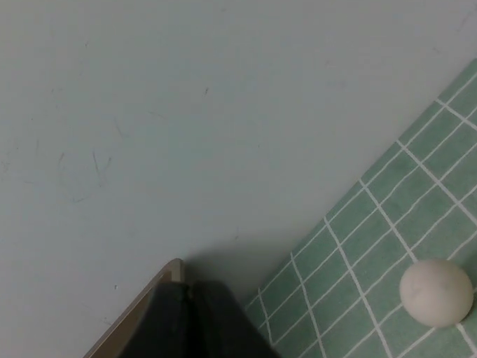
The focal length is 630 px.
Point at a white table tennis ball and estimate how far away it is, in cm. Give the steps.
Position in the image: (435, 284)
Edge pixels: (436, 259), (436, 326)
Size in pixels = 326 - 259 = 67 px
True size ≈ 4.0 cm
Depth = focal length * true size / size in pixels = 630 * 4.0 / 67 = 37.6 cm
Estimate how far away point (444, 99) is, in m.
0.567
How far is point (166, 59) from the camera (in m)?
0.572
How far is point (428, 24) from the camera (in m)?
0.561
